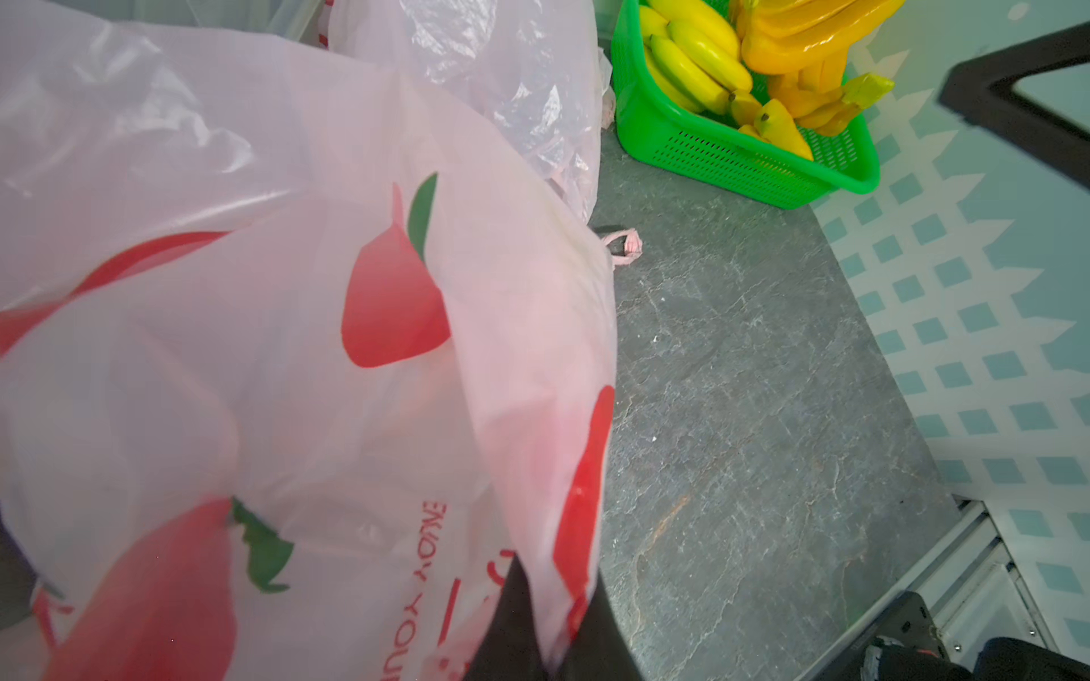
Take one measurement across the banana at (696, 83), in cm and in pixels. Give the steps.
True size ≈ 12.3 cm
Opposite edges: (651, 42), (726, 111)
Size in pixels = √((726 − 651)² + (111 − 42)²) = 102 px
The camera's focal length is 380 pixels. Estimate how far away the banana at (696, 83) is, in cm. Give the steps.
Distance from the camera = focal length × true size / size in pixels = 380 × 12.3 / 102 = 45.8 cm
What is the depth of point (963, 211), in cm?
48.8
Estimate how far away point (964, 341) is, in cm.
50.4
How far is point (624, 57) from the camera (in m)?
0.423
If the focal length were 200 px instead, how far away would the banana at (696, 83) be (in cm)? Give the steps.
Distance from the camera = focal length × true size / size in pixels = 200 × 12.3 / 102 = 24.1 cm
